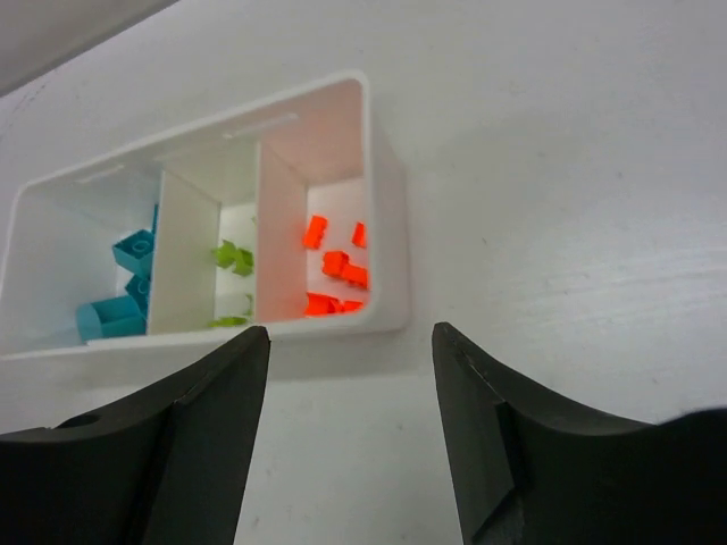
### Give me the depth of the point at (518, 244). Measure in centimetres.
28.1 centimetres

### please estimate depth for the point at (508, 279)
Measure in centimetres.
27.8 centimetres

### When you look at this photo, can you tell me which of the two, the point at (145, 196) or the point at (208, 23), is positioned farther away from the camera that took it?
the point at (208, 23)

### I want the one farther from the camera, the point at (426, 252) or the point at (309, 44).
the point at (309, 44)

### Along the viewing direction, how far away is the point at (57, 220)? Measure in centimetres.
38.0 centimetres

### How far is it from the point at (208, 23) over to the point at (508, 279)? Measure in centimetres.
40.5 centimetres

